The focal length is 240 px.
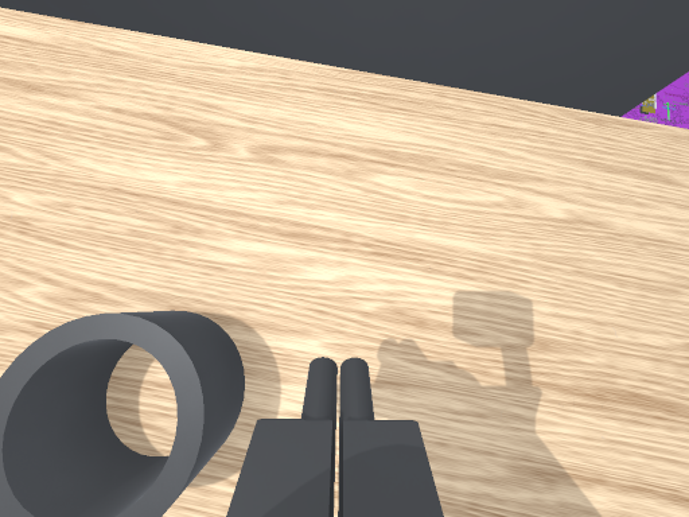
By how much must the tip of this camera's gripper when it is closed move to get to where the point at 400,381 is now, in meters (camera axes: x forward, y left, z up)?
(0.065, -0.039, -0.037)

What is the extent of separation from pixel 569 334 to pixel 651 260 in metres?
0.087

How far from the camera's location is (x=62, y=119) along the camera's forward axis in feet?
0.625

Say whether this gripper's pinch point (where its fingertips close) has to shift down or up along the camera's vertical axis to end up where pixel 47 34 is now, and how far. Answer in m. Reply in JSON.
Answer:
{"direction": "up", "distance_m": 0.234}

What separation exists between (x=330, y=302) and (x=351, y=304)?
0.049 feet

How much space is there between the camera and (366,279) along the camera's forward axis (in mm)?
171

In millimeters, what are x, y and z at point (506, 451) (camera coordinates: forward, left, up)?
(152, -102, -121)

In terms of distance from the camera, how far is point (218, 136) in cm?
19.0

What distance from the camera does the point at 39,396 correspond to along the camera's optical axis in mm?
120

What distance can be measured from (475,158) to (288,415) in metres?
0.228

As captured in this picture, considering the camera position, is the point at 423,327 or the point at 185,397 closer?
the point at 185,397

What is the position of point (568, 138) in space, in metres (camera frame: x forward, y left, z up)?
(0.194, -0.179, 0.096)

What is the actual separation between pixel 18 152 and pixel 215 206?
0.523 feet

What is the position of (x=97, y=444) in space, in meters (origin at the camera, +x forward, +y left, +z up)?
(0.140, 0.142, -0.107)

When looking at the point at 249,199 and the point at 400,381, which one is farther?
the point at 249,199

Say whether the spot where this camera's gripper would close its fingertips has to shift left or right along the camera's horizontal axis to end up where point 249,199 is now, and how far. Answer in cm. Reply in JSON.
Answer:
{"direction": "left", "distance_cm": 6.8}

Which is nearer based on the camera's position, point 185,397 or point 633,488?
point 185,397

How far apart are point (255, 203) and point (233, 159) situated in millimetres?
41

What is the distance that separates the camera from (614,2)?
30.8 cm

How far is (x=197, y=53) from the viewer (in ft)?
0.669

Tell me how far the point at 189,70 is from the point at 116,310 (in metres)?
0.196

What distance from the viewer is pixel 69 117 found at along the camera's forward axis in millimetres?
191

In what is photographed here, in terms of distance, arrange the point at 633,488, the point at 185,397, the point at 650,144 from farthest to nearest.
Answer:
the point at 650,144 > the point at 633,488 > the point at 185,397

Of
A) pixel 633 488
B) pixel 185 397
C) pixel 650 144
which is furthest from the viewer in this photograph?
pixel 650 144

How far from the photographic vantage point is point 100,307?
165 millimetres

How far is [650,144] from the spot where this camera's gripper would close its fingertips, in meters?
0.299

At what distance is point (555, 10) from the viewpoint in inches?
12.83
